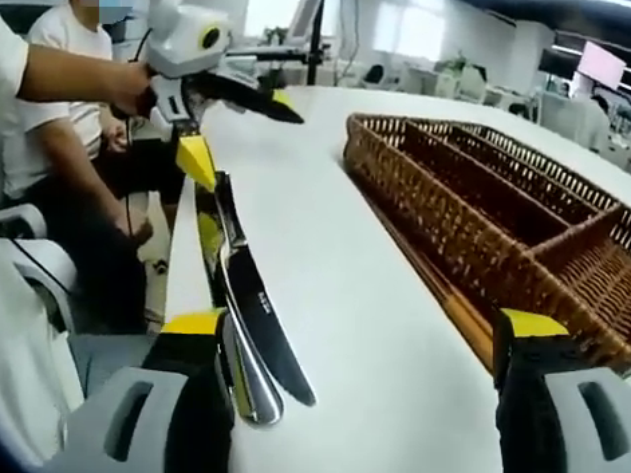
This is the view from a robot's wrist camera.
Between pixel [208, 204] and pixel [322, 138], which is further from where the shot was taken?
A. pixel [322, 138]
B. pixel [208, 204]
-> A.
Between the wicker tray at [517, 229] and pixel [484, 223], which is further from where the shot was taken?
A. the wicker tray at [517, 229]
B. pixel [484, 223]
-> A.
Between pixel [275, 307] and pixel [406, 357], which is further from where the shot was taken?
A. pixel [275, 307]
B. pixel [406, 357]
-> A.
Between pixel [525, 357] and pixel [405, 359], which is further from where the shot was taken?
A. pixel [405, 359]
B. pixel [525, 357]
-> A.
